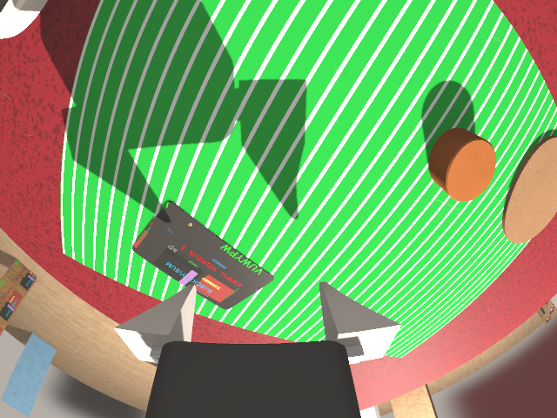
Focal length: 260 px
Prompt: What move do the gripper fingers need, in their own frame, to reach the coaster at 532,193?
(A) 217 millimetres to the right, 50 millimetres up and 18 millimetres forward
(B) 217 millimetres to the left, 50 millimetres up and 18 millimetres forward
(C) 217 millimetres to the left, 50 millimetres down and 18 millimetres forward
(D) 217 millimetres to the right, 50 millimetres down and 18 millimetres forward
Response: (A) 217 millimetres to the right, 50 millimetres up and 18 millimetres forward

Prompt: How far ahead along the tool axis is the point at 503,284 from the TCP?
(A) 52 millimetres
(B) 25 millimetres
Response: (B) 25 millimetres

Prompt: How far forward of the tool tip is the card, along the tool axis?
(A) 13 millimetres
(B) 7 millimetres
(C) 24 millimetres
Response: (C) 24 millimetres

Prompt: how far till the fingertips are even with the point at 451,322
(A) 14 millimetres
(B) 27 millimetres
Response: (B) 27 millimetres

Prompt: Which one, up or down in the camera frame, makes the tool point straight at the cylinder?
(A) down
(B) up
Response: (B) up

